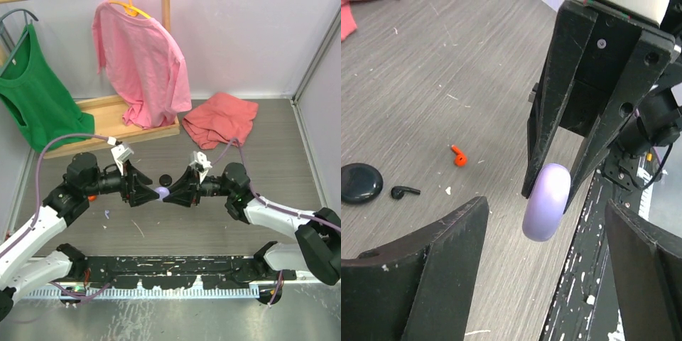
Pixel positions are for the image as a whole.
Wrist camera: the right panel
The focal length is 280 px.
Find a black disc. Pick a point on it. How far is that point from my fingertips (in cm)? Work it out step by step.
Where the fingertips would meet: pixel (545, 203), depth ≈ 14.9 cm
Black disc: pixel (357, 182), depth ≈ 30.3 cm
Forward = object depth − fingertip depth = 30.3 − 14.9 = 15.4 cm
Right of the fingertips ≈ -20.9 cm
Down from the fingertips ≈ -0.4 cm
Total distance = √(forward² + right² + down²) = √(15.4² + (-20.9)² + (-0.4)²) = 26.0 cm
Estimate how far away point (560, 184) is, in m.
0.160
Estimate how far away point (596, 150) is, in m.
0.182
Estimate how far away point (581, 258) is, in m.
0.416
